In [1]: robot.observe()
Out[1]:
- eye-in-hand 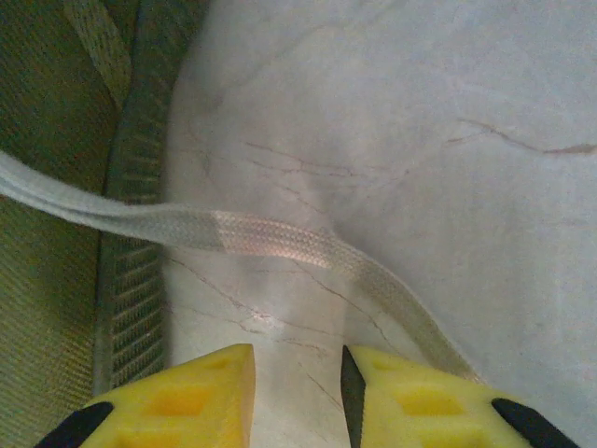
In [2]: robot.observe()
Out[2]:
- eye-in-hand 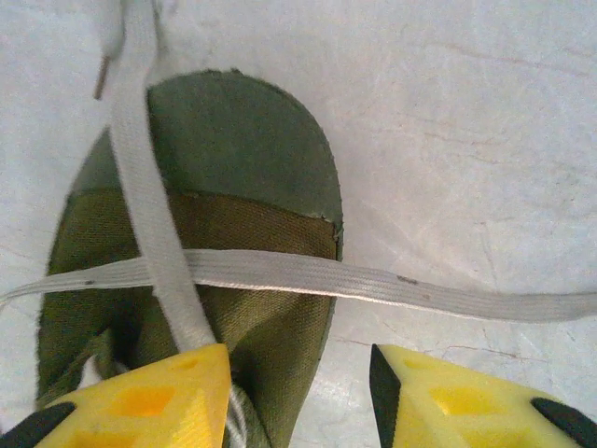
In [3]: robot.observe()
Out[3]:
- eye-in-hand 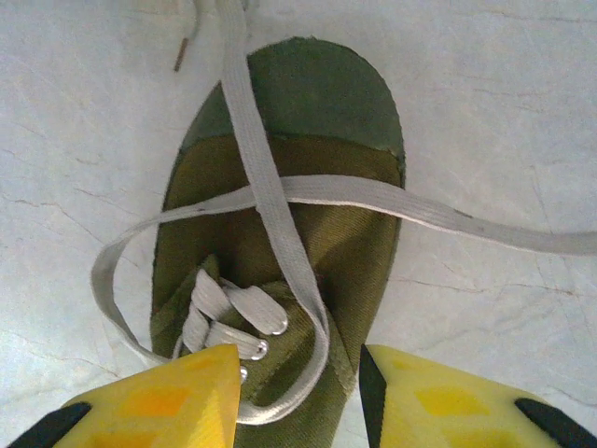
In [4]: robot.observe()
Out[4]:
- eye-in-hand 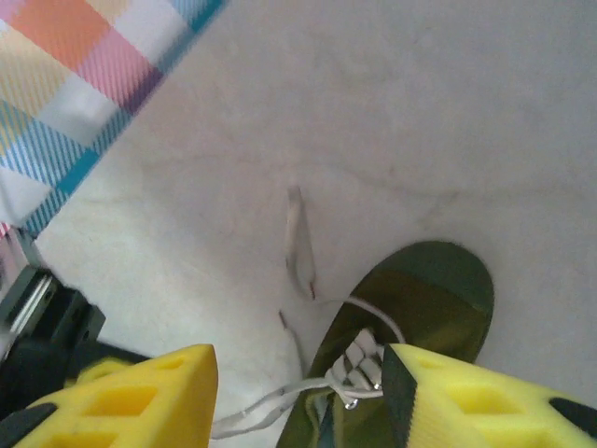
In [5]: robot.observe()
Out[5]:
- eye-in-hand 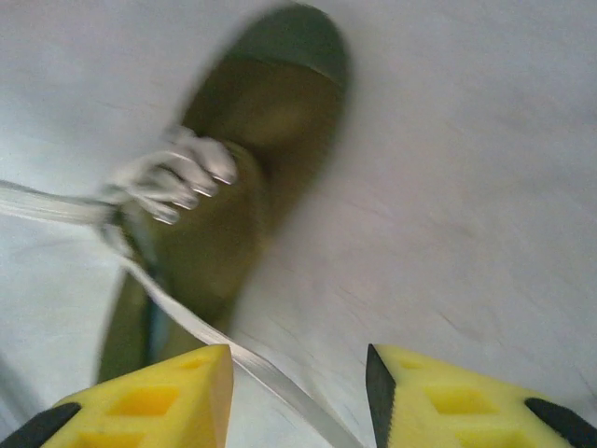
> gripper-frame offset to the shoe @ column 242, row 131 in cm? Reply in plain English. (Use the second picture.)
2 centimeters left, 5 centimeters up and 4 centimeters forward to reach the shoe @ column 242, row 131.
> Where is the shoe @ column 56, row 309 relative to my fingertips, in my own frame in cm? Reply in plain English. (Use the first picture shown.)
It's 5 centimeters left, 3 centimeters up and 1 centimeter back.
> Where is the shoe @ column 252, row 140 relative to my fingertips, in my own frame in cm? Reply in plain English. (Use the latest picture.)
Go 2 centimeters left, 3 centimeters up and 12 centimeters forward.
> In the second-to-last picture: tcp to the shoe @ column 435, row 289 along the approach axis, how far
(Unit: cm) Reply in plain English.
I'd say 15 centimeters.
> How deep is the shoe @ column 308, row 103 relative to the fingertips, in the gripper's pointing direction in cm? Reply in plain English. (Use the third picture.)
Approximately 7 centimeters.
